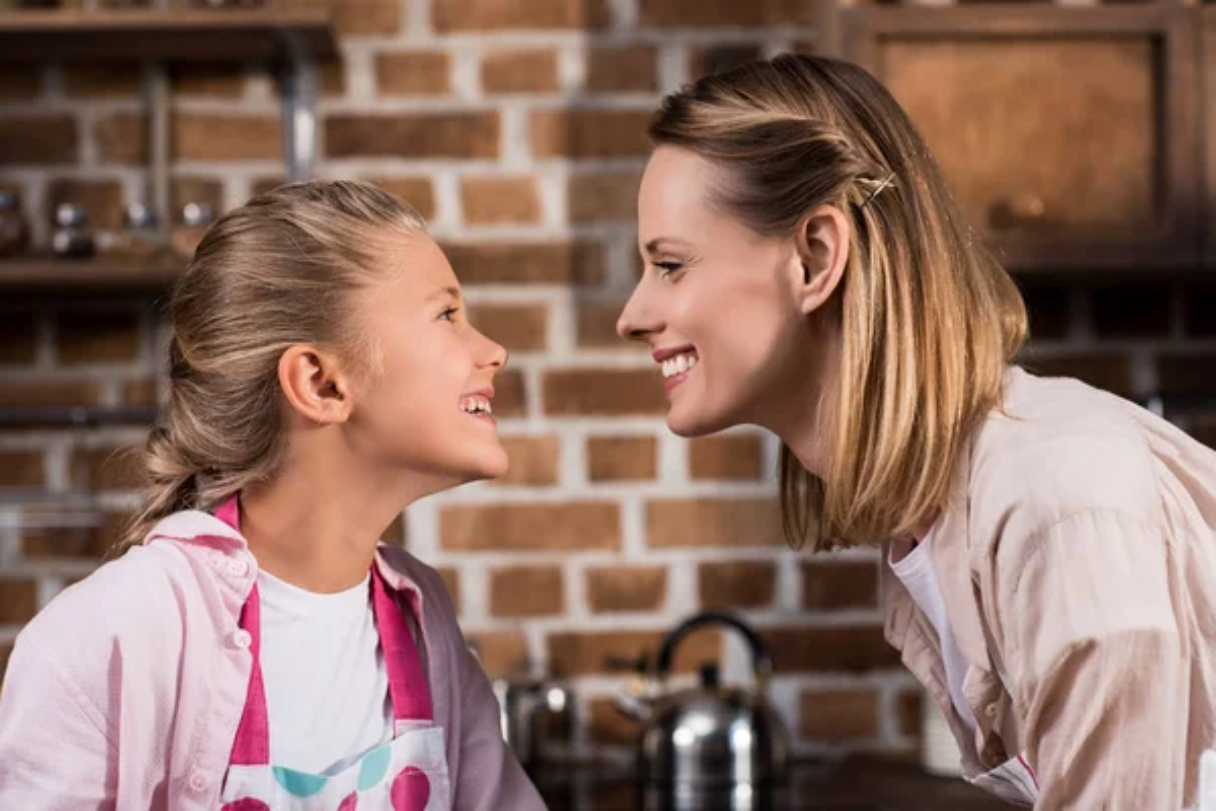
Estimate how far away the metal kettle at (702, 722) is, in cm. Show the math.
Endpoints: (702, 610), (702, 810)
Physical size ≈ 26.0 cm
Size in the image = 810 - 610 = 200 px
Focal length ≈ 1590 px
Distance from the camera = focal length · physical size / size in the image = 1590 · 26.0 / 200 = 206.7 cm
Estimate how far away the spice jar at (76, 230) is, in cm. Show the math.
Endpoints: (73, 202), (73, 258)
Physical size ≈ 7.5 cm
Size in the image = 258 - 202 = 56 px
Distance from the camera = focal length · physical size / size in the image = 1590 · 7.5 / 56 = 212.9 cm
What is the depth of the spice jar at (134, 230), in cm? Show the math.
Endpoints: (98, 239), (162, 239)
Physical size ≈ 8.8 cm
Size in the image = 162 - 98 = 64 px
Distance from the camera = focal length · physical size / size in the image = 1590 · 8.8 / 64 = 218.6 cm
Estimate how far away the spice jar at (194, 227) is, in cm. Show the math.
Endpoints: (204, 202), (178, 256)
Physical size ≈ 8.1 cm
Size in the image = √((204 - 178)² + (256 - 202)²) = 60 px
Distance from the camera = focal length · physical size / size in the image = 1590 · 8.1 / 60 = 214.7 cm
